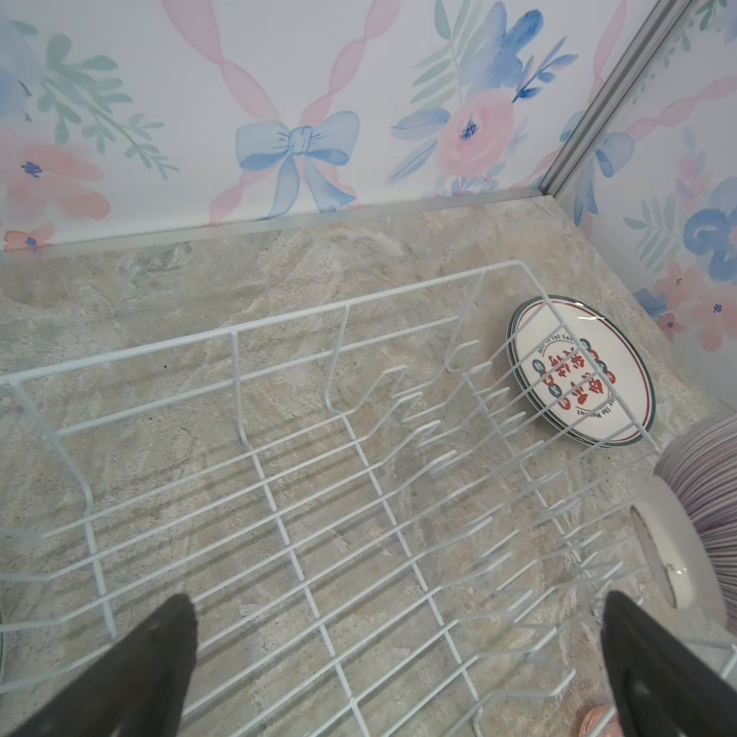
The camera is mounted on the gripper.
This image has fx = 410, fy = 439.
Along the approach direction, how far is the dish rack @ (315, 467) past the fingertips? Roughly is fine. Don't use digits.
Twenty-three centimetres
Must the end effector translate rightward to align with the dish rack? Return a boolean.
False
